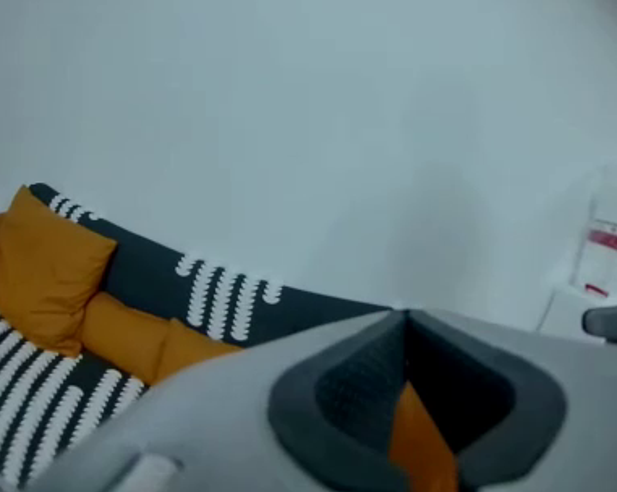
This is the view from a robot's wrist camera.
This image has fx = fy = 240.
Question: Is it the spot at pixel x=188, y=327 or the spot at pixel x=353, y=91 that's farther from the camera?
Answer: The spot at pixel x=188, y=327 is more distant.

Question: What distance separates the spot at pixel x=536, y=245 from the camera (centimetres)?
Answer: 70.2 centimeters or so.

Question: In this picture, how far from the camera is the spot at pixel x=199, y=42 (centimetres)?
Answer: 60.0 centimeters or so.

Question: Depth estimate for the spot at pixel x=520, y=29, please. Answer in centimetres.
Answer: I'd estimate 44.6 centimeters.

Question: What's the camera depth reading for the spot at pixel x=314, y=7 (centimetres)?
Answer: Around 53.8 centimeters.

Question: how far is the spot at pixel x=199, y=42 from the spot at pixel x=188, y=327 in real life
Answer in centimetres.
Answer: They're about 82.3 centimeters apart.

